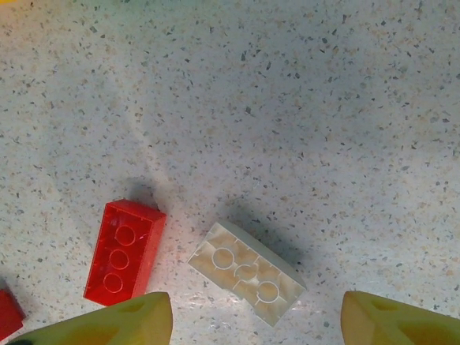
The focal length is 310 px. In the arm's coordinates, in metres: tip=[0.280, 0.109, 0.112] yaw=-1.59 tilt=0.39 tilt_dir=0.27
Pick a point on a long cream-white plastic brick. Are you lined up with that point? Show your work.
Long cream-white plastic brick: at (247, 273)
Where the gripper would land: (274, 233)
Gap right in the image ≈ -0.014 m
Gap up in the image ≈ -0.019 m
Image right, in the arm's axes = (cos(yaw), sin(yaw)) = (cos(-1.59), sin(-1.59)) = (-0.019, -1.000)
Image up, in the arm's axes = (-sin(yaw), cos(yaw)) = (1.000, -0.019)
Move = gap right * image right + gap up * image up = -0.014 * (-0.019, -1.000) + (-0.019) * (1.000, -0.019) = (-0.019, 0.014) m
Target = tip + move = (0.280, 0.109) + (-0.019, 0.014) = (0.261, 0.123) m
Length of the move = sqrt((-0.019)^2 + 0.014^2) = 0.024 m
Lined up (within 0.02 m)? 0.024 >= 0.02, so no
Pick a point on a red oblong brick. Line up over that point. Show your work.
Red oblong brick: at (124, 250)
Where the gripper would land: (274, 233)
Gap right in the image ≈ -0.089 m
Gap up in the image ≈ -0.008 m
Image right, in the arm's axes = (cos(yaw), sin(yaw)) = (cos(-1.59), sin(-1.59)) = (-0.019, -1.000)
Image up, in the arm's axes = (-sin(yaw), cos(yaw)) = (1.000, -0.019)
Move = gap right * image right + gap up * image up = -0.089 * (-0.019, -1.000) + (-0.008) * (1.000, -0.019) = (-0.006, 0.089) m
Target = tip + move = (0.280, 0.109) + (-0.006, 0.089) = (0.274, 0.198) m
Length of the move = sqrt((-0.006)^2 + 0.089^2) = 0.089 m
Lined up before the move (within 0.02 m)? 0.089 >= 0.02, so no
